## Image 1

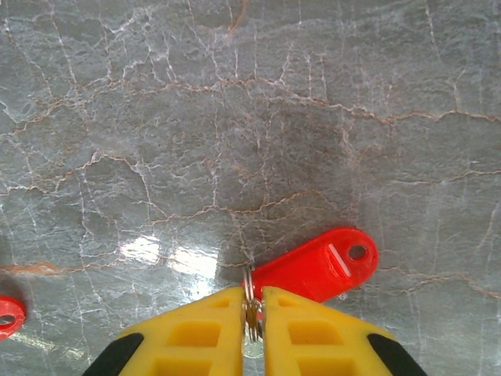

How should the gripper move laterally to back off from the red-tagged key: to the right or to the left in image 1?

left

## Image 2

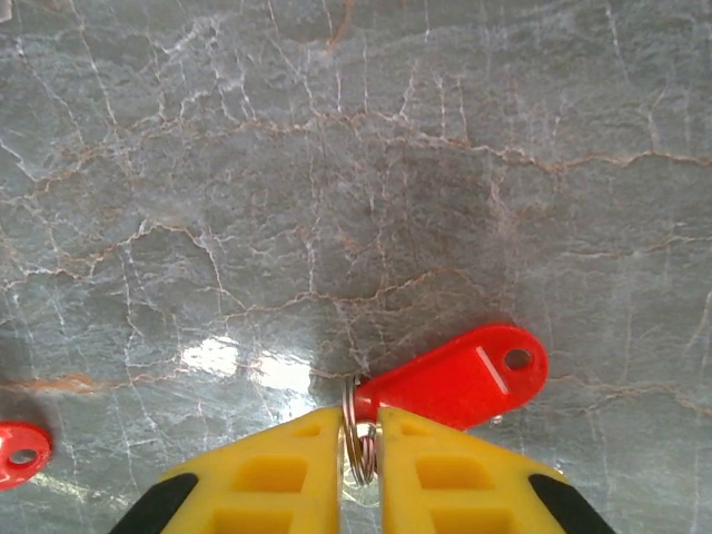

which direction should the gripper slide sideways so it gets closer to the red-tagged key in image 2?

right

